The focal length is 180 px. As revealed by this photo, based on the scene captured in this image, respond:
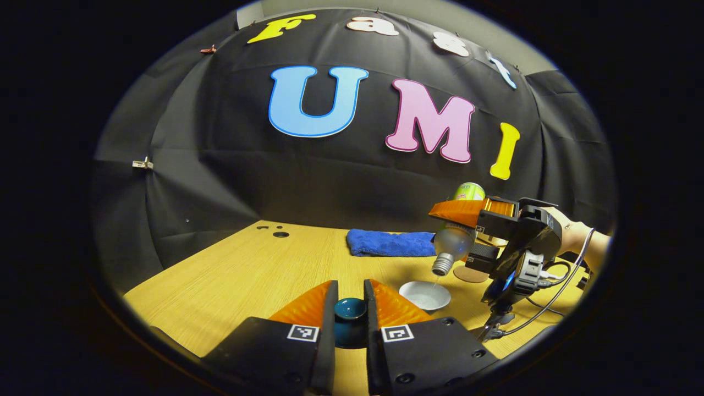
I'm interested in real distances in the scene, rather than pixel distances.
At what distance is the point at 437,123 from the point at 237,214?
0.845 metres

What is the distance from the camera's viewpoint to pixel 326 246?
0.485 meters

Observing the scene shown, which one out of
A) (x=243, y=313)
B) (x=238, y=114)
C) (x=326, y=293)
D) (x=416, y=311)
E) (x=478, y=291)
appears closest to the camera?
(x=416, y=311)

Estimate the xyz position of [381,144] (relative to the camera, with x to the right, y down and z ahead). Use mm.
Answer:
(99, -206, 542)

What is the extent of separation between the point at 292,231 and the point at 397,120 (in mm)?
561

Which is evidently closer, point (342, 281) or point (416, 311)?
point (416, 311)

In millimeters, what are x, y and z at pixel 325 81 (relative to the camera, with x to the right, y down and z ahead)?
(-87, -445, 446)

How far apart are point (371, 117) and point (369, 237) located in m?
0.437

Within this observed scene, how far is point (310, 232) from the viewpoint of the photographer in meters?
0.585

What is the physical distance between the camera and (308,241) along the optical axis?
0.510 meters

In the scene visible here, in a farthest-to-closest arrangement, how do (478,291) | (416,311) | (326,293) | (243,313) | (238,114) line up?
(238,114) → (478,291) → (243,313) → (326,293) → (416,311)

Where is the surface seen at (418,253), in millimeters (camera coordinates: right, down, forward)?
(190, 171, 446)

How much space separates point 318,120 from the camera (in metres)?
0.487

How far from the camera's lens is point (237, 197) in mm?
554

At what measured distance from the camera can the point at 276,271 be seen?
0.294 metres

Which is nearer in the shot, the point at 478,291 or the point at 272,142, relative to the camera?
the point at 478,291

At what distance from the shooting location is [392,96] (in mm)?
488

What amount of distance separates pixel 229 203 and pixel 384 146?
2.011ft

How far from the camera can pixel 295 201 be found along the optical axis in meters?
0.589

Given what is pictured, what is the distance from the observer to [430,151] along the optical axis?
0.558 metres

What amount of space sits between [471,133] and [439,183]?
29.1cm

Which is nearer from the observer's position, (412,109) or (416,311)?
(416,311)

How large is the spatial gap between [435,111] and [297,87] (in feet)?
1.614
